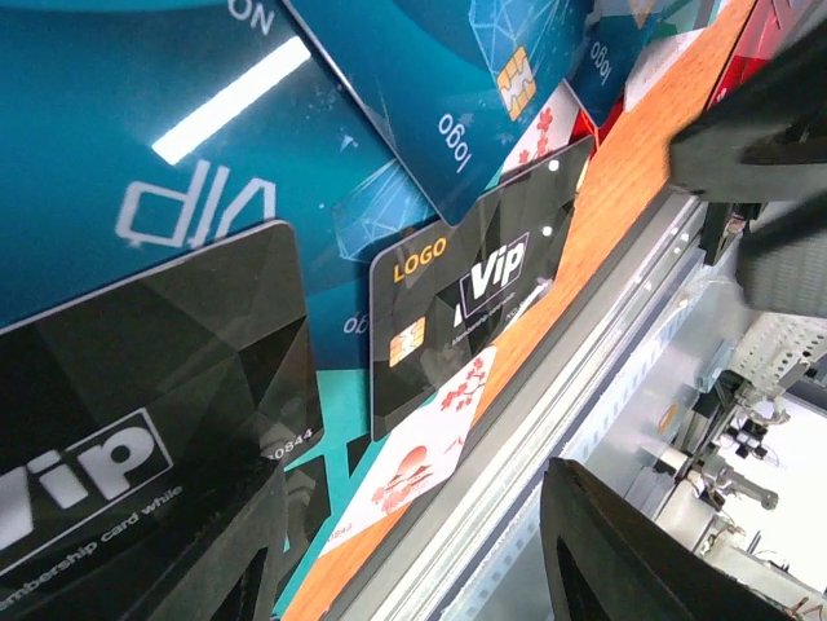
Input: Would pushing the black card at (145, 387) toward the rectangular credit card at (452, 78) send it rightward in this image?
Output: Yes.
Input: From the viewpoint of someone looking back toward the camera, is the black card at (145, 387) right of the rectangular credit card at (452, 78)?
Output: Yes.
